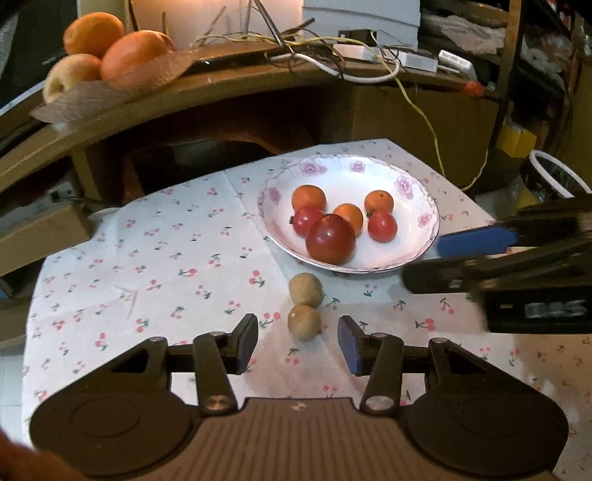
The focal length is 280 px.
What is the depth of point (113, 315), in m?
0.21
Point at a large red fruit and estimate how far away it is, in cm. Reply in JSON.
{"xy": [332, 236], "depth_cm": 21.9}
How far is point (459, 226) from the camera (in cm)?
28.7
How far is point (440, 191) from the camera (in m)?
0.33
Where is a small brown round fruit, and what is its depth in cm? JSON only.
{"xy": [305, 323], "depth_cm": 19.5}
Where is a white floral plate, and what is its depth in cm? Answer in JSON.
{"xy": [346, 177], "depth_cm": 32.5}
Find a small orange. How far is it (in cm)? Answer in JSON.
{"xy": [350, 212], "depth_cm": 25.0}
